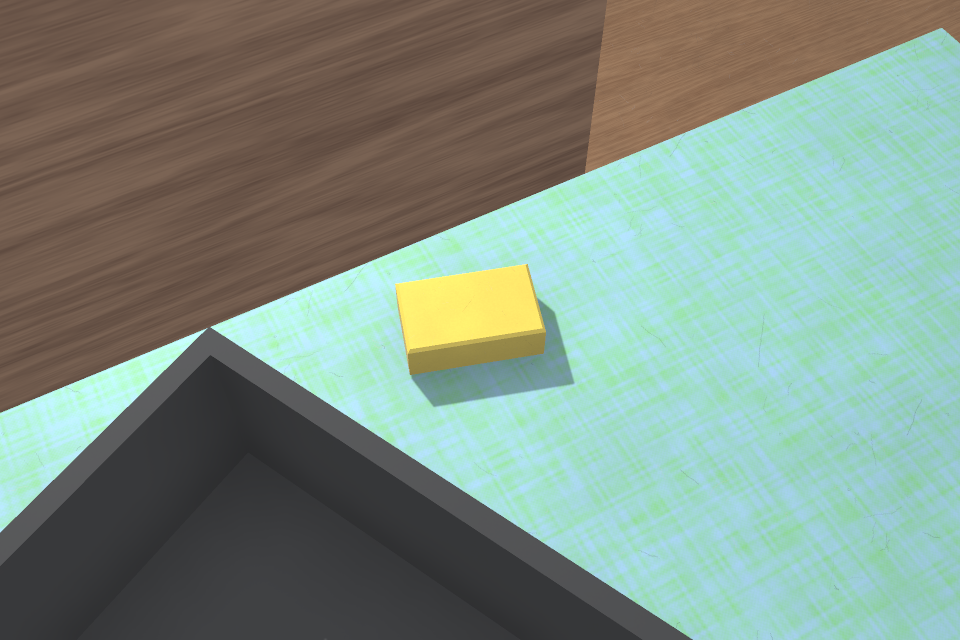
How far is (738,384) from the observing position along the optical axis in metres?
0.437

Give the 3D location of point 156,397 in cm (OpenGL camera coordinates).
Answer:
(-10.6, -2.5, -34.6)

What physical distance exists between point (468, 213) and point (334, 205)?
15.7 cm

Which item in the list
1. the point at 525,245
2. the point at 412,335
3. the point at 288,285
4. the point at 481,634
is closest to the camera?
the point at 481,634

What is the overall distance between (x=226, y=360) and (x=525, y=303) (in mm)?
134

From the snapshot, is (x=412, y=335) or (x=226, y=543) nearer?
(x=226, y=543)

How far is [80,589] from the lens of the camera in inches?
14.14

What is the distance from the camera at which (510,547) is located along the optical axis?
31.8cm

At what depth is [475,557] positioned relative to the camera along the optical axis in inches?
13.38

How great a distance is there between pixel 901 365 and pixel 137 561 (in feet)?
1.031

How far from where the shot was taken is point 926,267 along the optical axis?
0.472 meters

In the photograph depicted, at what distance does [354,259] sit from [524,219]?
529mm

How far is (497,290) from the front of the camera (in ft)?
1.444

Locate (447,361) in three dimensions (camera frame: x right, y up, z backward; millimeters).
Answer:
(-13, -17, -434)

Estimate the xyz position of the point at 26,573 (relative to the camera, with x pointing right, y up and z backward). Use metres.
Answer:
(-0.141, -0.079, -0.327)

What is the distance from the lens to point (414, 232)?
1.010m

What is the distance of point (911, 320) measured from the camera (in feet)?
1.495

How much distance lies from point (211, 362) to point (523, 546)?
0.407ft

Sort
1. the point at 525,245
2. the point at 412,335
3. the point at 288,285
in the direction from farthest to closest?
the point at 288,285 > the point at 525,245 > the point at 412,335

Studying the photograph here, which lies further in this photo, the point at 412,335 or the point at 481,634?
the point at 412,335

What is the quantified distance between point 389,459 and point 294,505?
8.5 cm

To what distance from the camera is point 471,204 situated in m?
1.020
